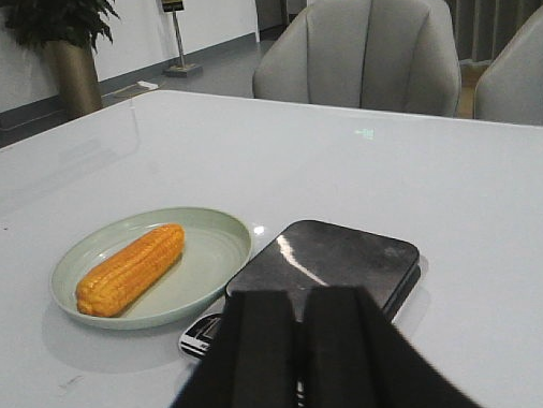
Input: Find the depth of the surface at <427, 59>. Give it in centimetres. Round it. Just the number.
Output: 109
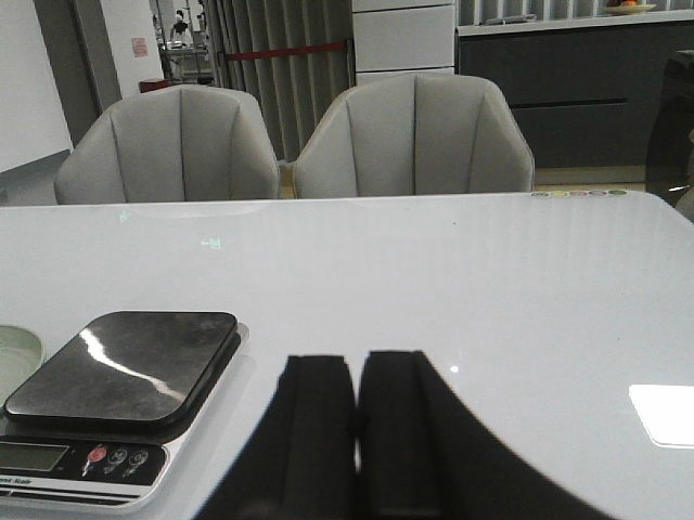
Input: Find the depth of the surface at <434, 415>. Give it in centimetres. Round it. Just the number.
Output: 9
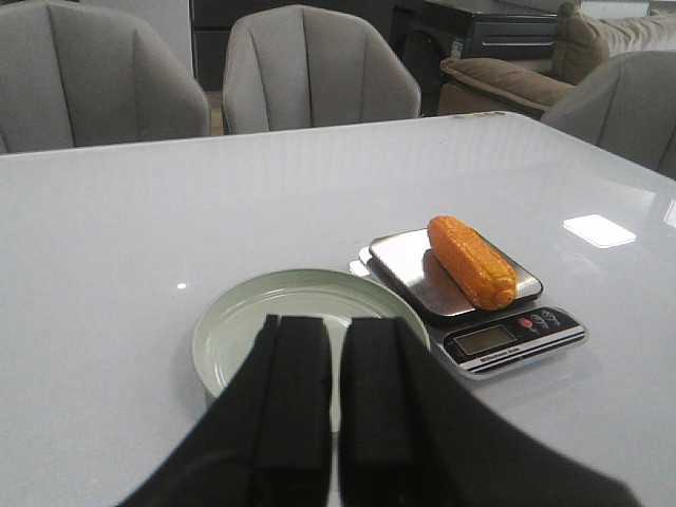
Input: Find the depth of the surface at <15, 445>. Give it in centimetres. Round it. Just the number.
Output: 36
